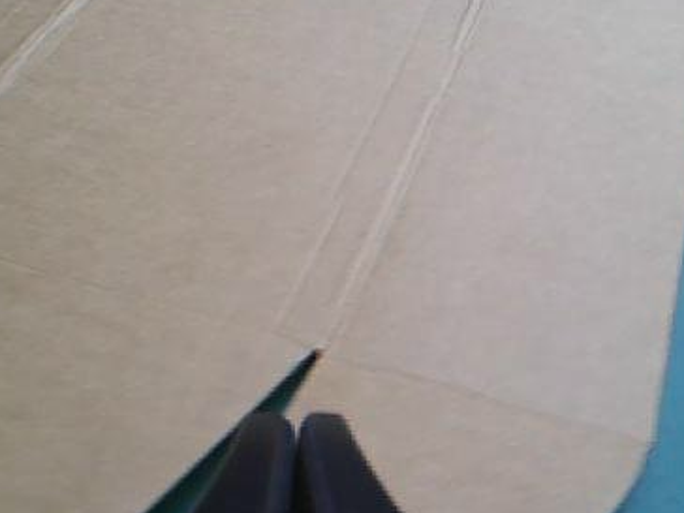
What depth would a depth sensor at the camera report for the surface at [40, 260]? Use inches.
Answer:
Estimated at 12.5 inches.
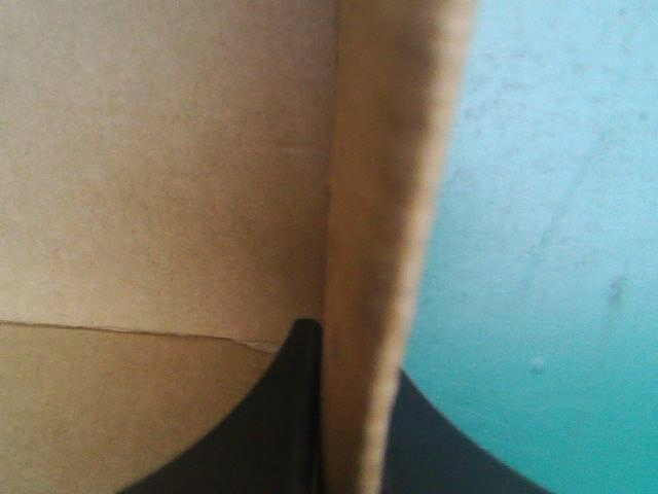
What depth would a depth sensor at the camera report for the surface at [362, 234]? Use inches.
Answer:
Estimated at 6.3 inches.
